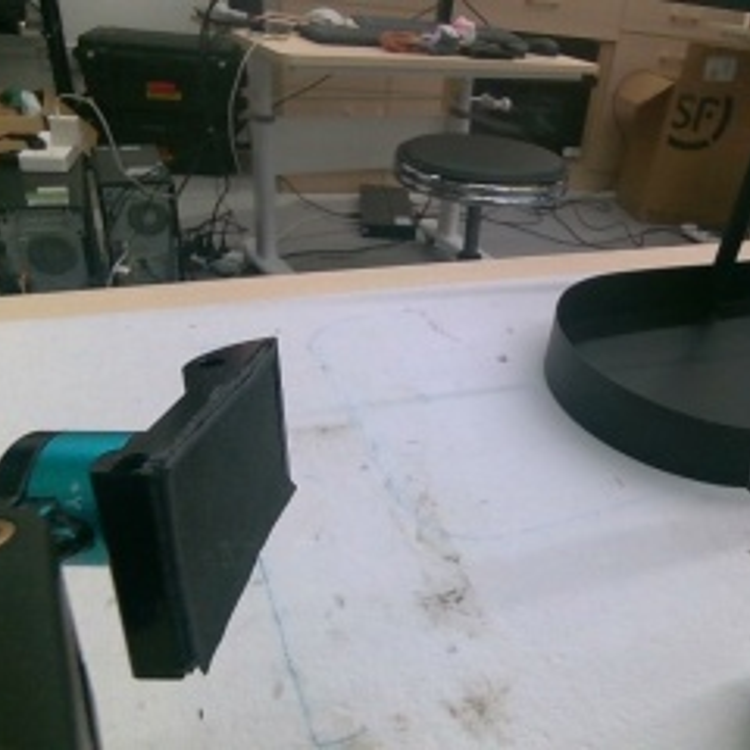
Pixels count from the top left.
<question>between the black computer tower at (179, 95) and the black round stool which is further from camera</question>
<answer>the black computer tower</answer>
